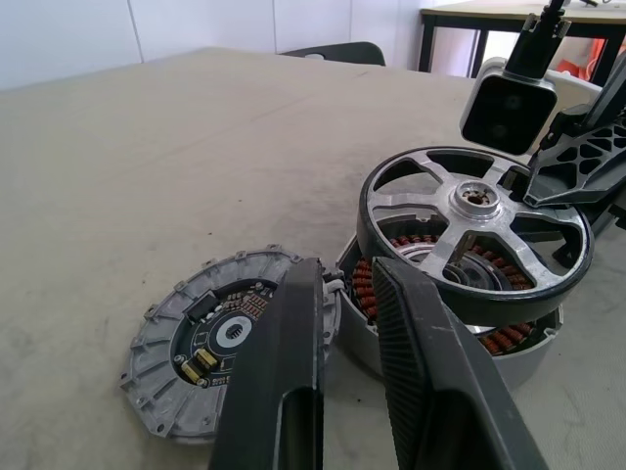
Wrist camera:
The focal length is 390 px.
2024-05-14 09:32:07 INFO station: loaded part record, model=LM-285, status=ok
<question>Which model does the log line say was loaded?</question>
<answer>The log line gives the model as LM-285.</answer>
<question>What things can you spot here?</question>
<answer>I can see a spoked metal rotor, a housing with copper windings, a round grey cover with a circuit board, dark gripper fingers, a device with a camera-like box, and a pale table.</answer>
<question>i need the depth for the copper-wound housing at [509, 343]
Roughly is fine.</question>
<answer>0.13 m.</answer>
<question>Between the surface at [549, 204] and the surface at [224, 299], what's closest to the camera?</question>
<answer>The surface at [549, 204].</answer>
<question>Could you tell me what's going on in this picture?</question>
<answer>A disassembled motor lies on a pale tabletop, with a spoked metal rotor tilted over a ring of copper windings and a round grey cover holding electronics beside it. Dark gripper fingers reach in from the bottom edge. At the right, another gripper-like device with a small camera-like box is at the spoked part.</answer>
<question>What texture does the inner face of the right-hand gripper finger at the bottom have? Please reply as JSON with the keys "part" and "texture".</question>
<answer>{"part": "right gripper finger", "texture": "ridged"}</answer>
